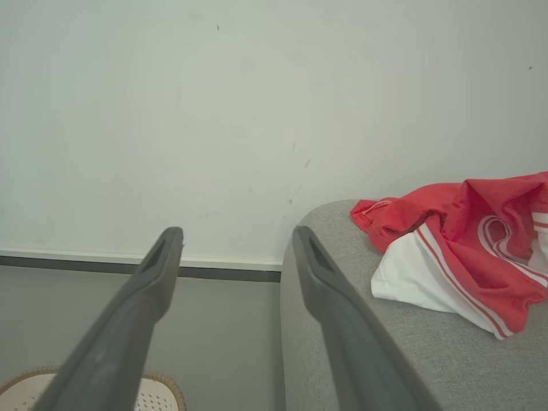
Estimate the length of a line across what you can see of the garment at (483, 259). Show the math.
Real size: about 14.4 cm
Opposite edges: (473, 179), (493, 333)
Size in pixels = sqrt((493 - 473)^2 + (333 - 179)^2) = 155 px
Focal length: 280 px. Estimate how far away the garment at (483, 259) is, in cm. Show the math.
Depth = focal length * real size / size in pixels = 280 * 14.4 / 155 = 26.0 cm
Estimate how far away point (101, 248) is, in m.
0.763
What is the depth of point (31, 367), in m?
0.570
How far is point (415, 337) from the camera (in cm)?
24.1
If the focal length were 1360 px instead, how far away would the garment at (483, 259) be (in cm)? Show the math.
Depth = focal length * real size / size in pixels = 1360 * 14.4 / 155 = 126.3 cm
